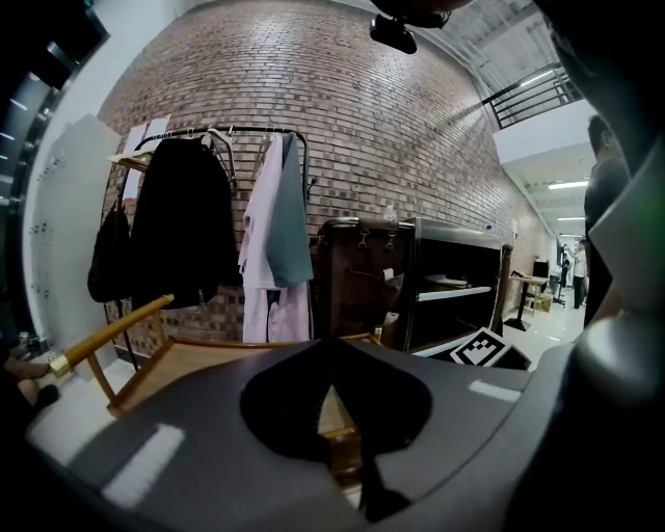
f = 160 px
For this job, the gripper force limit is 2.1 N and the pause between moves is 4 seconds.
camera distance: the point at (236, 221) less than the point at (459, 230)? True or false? false
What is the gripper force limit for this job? 2.1 N
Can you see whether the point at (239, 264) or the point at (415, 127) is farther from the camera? point at (415, 127)
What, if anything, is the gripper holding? Nothing
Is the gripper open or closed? Slightly open
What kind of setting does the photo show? It is an indoor room with a brick wall and a bright hallway off to the right.
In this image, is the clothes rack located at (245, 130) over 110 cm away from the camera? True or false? false
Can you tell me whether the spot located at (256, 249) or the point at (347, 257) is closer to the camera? spot located at (256, 249)
